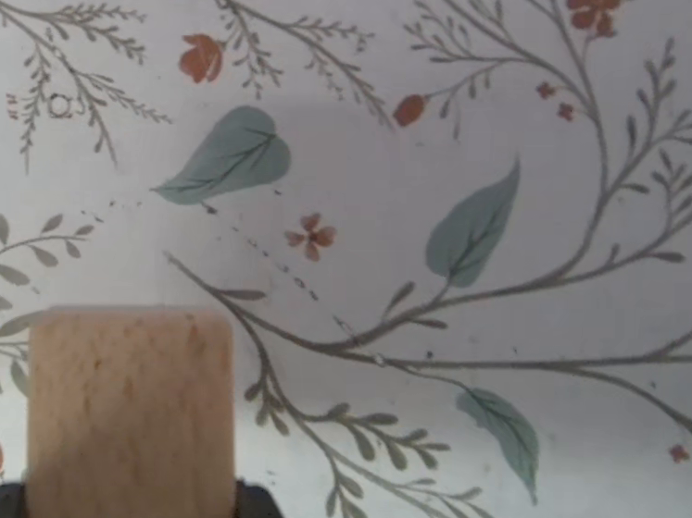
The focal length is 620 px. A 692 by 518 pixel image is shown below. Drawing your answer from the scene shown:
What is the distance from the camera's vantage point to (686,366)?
0.608 ft

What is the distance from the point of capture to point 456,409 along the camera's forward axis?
0.171 meters

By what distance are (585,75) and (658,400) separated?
0.242 ft

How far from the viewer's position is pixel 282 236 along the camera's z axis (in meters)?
0.157

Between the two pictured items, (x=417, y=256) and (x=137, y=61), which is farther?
(x=417, y=256)

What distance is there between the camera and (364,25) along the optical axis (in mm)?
160

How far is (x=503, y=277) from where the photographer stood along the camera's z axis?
0.173m

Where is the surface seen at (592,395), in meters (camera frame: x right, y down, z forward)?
(0.053, 0.028, 0.179)

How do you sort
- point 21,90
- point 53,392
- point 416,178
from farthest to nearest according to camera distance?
point 416,178 > point 21,90 > point 53,392

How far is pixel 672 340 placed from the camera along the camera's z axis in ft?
0.604

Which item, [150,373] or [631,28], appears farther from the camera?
[631,28]

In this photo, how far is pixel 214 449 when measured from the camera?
88 mm

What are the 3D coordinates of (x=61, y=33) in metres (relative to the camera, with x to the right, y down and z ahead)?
(-0.069, -0.052, 0.139)

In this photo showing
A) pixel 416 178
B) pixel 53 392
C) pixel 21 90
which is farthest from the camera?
pixel 416 178

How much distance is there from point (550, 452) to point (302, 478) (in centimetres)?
5.8

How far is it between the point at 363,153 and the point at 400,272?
0.028 meters

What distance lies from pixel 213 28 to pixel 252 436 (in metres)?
0.094

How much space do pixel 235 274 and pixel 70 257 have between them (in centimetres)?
4.1

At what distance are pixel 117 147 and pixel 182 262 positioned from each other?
0.102 ft

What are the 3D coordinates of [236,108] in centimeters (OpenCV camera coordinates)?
(-2.7, -3.5, 15.2)

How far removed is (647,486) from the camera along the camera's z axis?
0.184 m

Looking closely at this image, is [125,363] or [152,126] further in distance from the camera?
[152,126]

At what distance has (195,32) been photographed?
0.487 ft
